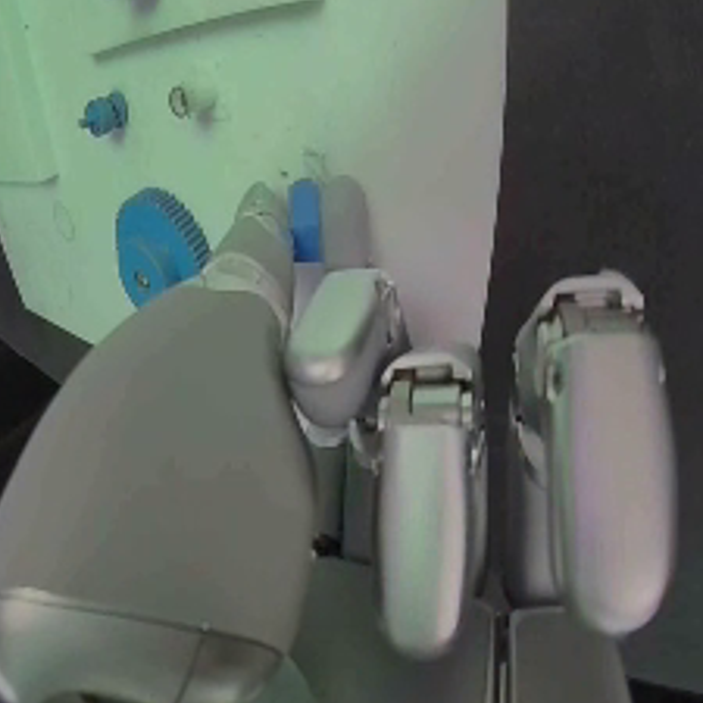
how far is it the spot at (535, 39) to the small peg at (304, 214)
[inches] 3.0 in
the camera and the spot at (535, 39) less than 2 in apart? no
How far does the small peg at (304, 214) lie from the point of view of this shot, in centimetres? 12.5 cm
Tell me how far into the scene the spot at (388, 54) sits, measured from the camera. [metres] 0.110 m
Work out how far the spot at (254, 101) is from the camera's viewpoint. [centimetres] 13.4 cm
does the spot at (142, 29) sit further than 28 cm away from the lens no
